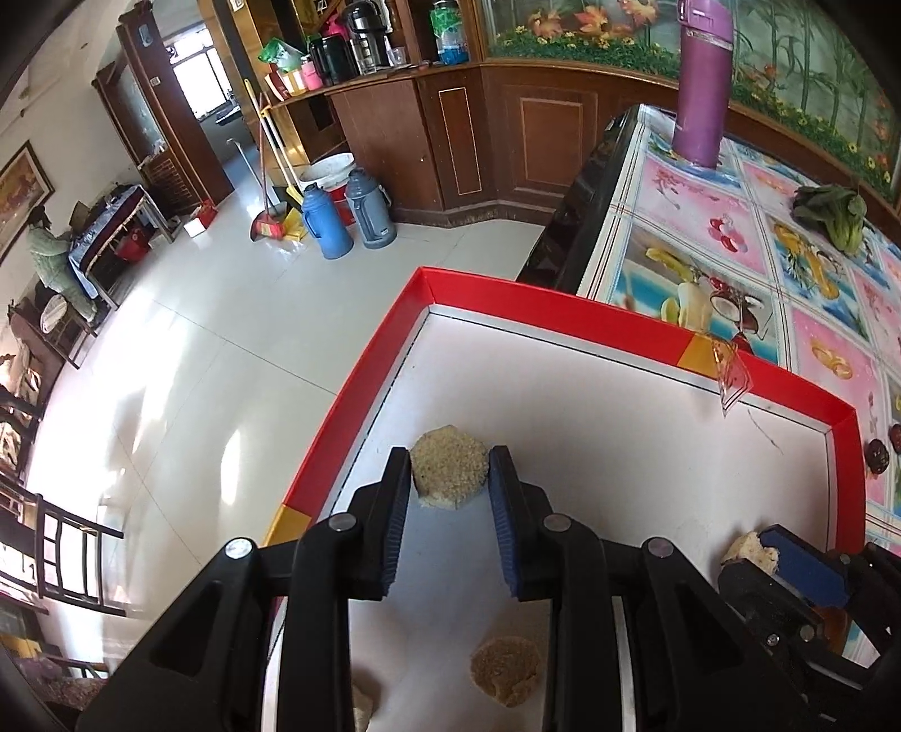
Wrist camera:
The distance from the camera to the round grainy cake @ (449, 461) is 113mm.
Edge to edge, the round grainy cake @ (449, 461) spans 27mm.
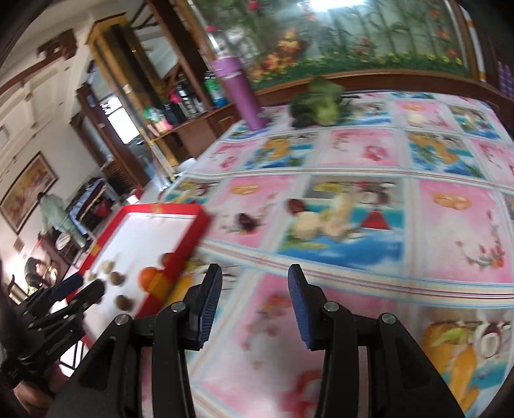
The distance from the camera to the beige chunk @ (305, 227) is 204mm.
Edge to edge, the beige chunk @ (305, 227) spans 28mm.
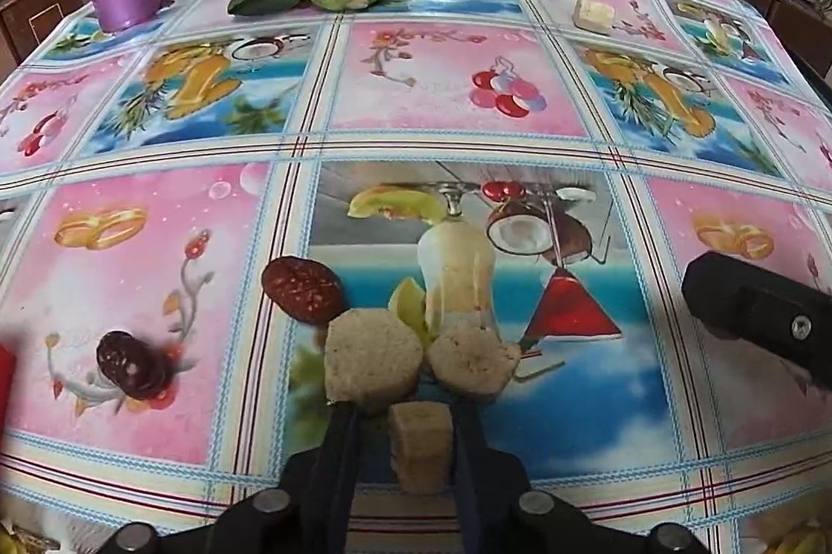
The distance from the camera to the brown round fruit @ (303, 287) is 138mm.
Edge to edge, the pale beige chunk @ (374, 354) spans 27mm.
